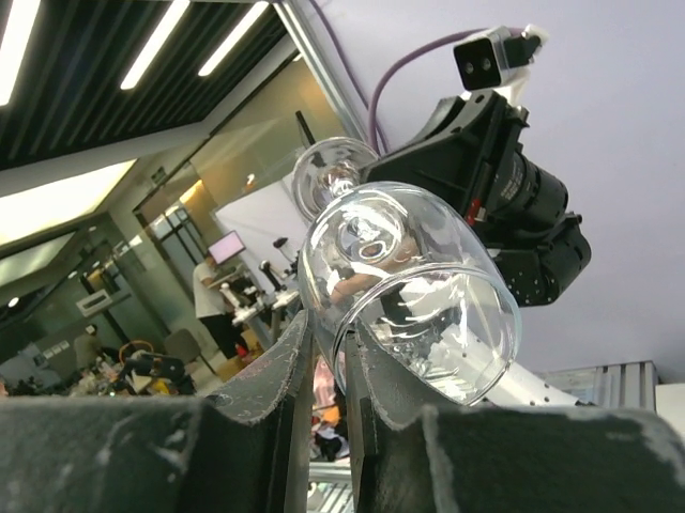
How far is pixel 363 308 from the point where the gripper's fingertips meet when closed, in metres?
0.012

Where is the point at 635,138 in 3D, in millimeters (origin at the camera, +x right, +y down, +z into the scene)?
(428, -178, 606)

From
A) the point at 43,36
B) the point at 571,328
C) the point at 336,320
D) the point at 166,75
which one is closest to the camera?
the point at 336,320

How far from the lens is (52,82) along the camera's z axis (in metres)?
2.644

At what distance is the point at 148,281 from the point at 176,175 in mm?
1425

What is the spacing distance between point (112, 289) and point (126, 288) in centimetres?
15.7

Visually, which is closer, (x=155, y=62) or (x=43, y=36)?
(x=43, y=36)

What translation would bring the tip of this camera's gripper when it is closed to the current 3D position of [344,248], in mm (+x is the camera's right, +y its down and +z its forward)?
(4, -25, 12)

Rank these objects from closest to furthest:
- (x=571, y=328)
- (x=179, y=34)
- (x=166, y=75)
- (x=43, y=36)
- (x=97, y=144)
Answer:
(x=571, y=328) → (x=43, y=36) → (x=179, y=34) → (x=166, y=75) → (x=97, y=144)

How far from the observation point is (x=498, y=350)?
15.5 cm

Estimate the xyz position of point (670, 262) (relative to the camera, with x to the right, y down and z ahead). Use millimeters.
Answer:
(514, 4, 650)

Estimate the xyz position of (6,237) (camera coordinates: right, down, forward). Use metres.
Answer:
(-3.668, -0.245, 4.533)

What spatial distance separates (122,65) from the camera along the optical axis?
288.1 centimetres

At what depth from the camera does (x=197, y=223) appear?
5.157 meters

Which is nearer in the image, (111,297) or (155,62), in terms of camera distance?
(155,62)

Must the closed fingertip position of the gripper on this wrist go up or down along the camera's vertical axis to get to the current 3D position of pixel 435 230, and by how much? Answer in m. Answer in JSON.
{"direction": "up", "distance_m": 0.032}

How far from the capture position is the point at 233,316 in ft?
11.967

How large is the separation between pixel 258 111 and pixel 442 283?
451.9 centimetres

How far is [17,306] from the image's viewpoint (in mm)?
4714

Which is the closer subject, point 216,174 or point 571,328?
point 571,328

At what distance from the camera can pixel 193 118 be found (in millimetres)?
4515

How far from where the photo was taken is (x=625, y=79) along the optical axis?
58.3 centimetres

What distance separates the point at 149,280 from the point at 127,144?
6.326 feet

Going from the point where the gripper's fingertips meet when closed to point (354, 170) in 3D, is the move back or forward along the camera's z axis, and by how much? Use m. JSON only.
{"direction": "forward", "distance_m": 0.145}

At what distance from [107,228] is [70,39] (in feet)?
11.134

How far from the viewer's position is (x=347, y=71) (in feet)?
2.565

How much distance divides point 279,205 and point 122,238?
8.321ft
